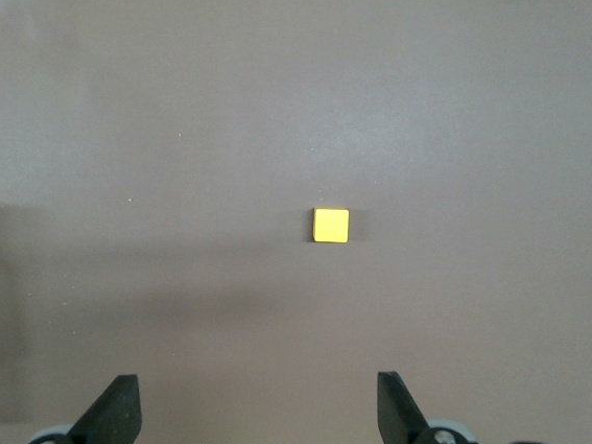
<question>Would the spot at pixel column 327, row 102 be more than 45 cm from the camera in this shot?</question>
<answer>Yes</answer>
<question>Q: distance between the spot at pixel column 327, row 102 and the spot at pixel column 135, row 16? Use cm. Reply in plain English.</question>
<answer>About 33.6 cm apart.</answer>
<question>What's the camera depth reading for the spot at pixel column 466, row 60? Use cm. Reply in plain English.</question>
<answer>Around 64.4 cm.</answer>
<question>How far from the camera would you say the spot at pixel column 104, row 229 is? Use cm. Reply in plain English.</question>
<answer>67.6 cm, roughly.</answer>
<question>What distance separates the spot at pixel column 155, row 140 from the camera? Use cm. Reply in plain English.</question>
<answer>The depth is 66.1 cm.</answer>
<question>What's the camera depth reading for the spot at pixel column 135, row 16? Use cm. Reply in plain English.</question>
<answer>I'd estimate 64.1 cm.</answer>
